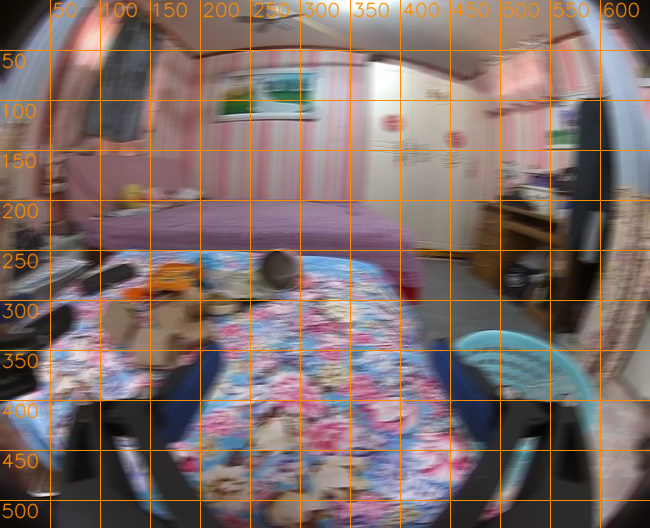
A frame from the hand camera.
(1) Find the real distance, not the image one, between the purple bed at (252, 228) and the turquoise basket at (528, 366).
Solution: about 115.7 cm
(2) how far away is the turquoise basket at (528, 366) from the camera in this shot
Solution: about 29.2 cm
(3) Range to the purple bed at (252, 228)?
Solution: about 115.2 cm
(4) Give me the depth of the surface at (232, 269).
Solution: about 52.5 cm
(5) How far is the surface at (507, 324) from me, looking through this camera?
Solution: about 128.0 cm
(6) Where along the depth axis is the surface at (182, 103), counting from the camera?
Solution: about 240.1 cm
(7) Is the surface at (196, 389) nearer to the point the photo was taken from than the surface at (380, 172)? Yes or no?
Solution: yes
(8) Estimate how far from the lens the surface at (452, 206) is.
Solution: about 250.3 cm
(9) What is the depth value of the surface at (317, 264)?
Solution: about 57.2 cm
